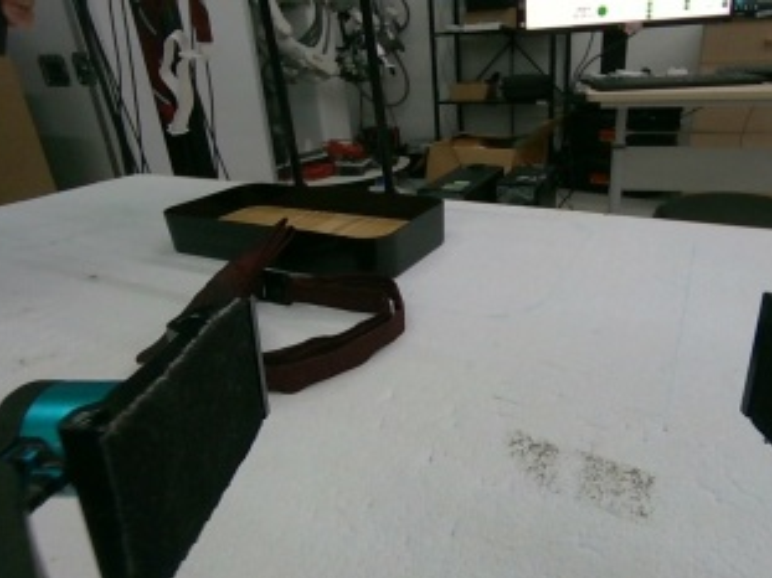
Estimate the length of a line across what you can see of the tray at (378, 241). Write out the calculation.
Physical size: about 20.2 cm
Opposite edges: (167, 221), (442, 235)
Size in pixels = sqrt((442 - 167)^2 + (235 - 221)^2) = 275 px
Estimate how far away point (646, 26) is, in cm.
157.7
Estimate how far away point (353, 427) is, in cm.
21.0
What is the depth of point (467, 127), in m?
3.27
